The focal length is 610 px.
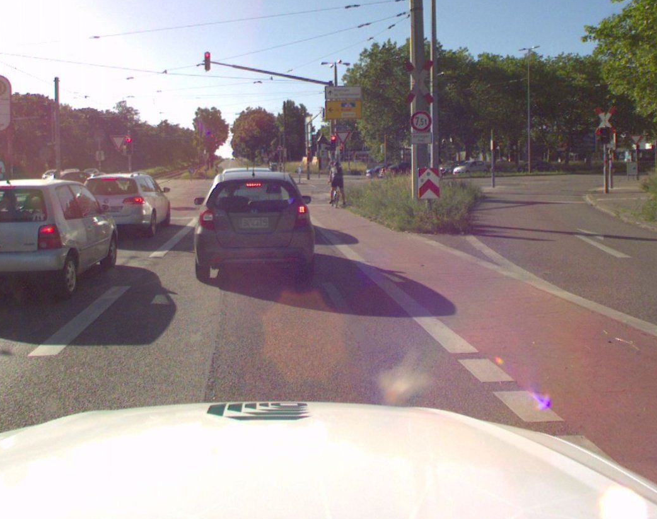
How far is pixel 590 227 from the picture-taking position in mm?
16008

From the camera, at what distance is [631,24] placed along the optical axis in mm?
24762

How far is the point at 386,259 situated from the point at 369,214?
8.34m

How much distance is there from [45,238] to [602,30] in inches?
912

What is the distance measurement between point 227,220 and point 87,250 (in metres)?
1.89

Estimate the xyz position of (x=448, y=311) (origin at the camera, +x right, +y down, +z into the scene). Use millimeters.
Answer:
(1209, 506, 6843)

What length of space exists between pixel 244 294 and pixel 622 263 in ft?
20.9

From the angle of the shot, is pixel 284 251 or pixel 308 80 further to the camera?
pixel 308 80

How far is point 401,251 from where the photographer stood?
11441mm

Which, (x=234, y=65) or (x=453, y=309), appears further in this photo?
(x=234, y=65)

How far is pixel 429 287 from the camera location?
810 centimetres

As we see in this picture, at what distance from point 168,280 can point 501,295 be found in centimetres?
425

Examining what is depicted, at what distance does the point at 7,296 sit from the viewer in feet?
22.2

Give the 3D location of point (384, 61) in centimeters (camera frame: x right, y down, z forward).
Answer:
(659, -2440, 7514)

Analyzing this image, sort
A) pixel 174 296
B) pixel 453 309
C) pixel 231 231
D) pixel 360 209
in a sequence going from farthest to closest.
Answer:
pixel 360 209, pixel 231 231, pixel 174 296, pixel 453 309

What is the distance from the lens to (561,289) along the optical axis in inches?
322

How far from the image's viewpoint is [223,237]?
26.7 ft

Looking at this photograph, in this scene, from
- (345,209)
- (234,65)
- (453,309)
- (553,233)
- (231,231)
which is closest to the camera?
(453,309)

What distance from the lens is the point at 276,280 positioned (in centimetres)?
844

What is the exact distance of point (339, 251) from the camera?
11.3 m

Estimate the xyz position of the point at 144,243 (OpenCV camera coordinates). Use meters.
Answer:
(-3.94, -0.34, 12.65)

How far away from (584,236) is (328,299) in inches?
350
